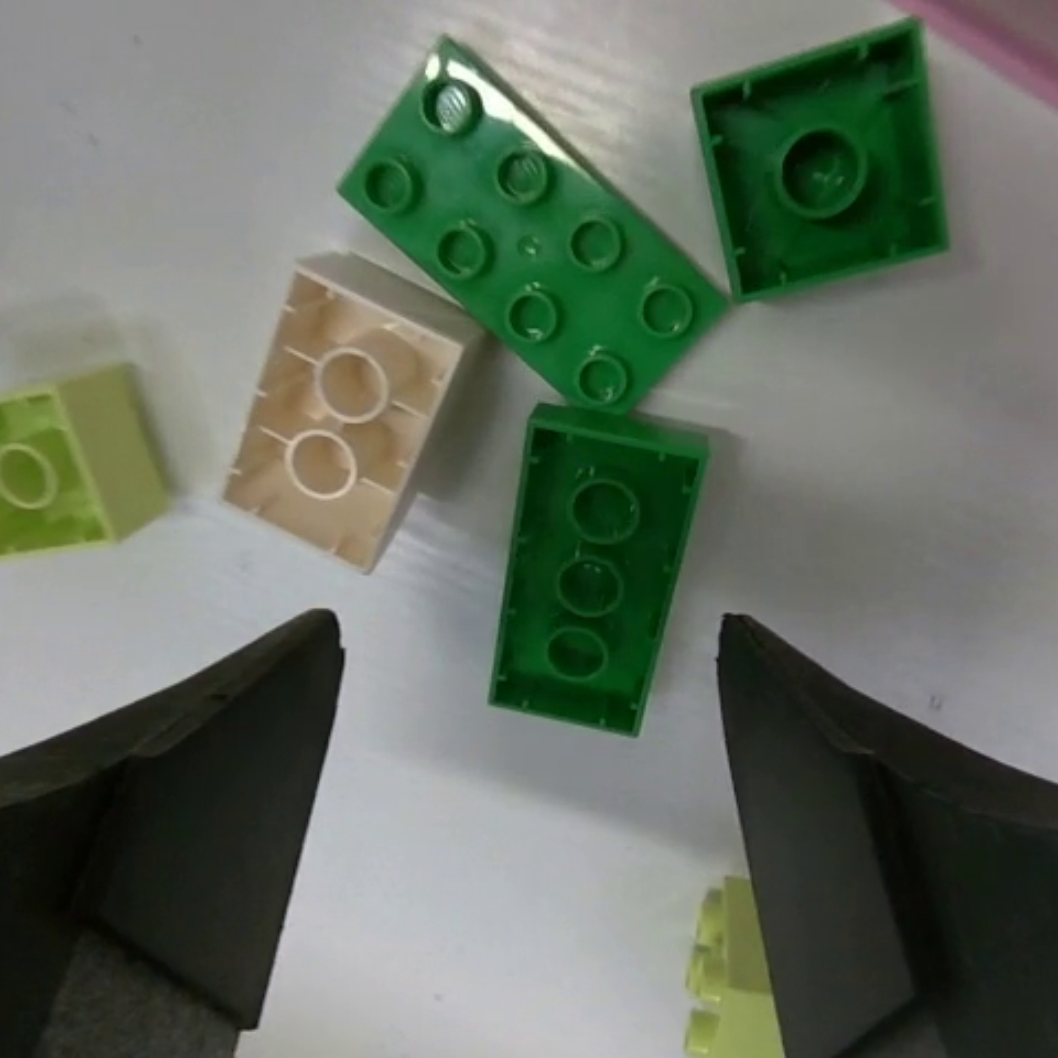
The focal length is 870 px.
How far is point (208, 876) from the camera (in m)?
0.094
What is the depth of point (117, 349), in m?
0.174
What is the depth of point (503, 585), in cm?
18.0
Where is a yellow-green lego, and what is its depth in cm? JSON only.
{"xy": [47, 463], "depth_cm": 16.2}
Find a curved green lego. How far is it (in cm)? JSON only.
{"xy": [463, 177], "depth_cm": 14.3}
